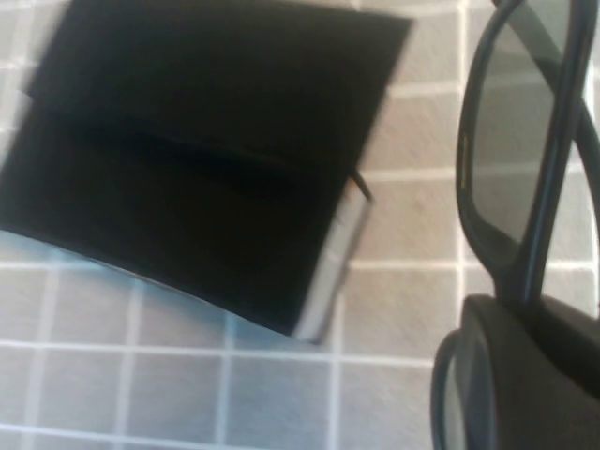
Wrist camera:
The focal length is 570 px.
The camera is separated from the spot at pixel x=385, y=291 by 23.1 cm.
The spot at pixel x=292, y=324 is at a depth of 20.2 cm.
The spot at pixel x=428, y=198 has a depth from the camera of 23.4 cm.
